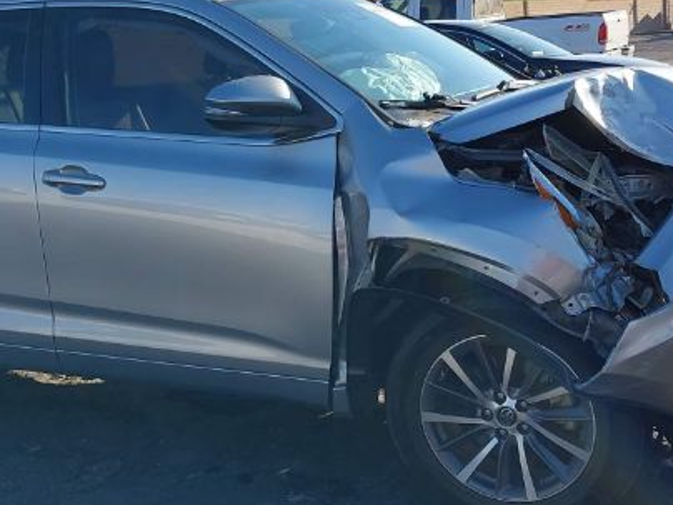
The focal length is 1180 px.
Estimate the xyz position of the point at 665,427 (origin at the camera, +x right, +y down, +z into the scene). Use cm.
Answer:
(104, 56, 388)

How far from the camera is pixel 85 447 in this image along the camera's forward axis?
5173mm

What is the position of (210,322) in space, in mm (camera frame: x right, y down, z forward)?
(-484, 269, 4504)

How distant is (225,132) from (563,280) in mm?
1417

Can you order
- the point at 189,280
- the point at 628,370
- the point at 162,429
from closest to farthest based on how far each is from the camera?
the point at 628,370 → the point at 189,280 → the point at 162,429

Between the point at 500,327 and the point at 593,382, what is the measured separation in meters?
0.37

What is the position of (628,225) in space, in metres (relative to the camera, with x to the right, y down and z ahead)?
(0.98, -0.09, 4.07)

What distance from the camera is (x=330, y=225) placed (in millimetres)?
4231

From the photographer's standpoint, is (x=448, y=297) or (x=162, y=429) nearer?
(x=448, y=297)

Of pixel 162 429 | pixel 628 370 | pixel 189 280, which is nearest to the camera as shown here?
pixel 628 370

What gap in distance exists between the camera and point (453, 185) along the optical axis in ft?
13.5

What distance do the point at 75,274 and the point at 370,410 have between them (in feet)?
4.37

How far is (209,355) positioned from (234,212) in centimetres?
59

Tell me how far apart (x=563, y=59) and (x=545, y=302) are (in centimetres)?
621

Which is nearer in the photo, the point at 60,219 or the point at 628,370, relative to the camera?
the point at 628,370

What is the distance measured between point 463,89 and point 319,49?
68cm

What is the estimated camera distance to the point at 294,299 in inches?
170

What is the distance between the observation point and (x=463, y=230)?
4016 mm

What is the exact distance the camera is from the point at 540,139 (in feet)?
13.9

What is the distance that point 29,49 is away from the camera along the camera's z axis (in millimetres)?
4957

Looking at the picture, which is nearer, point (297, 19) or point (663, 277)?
point (663, 277)

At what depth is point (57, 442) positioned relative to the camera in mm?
5257

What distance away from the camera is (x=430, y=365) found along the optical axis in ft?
13.7
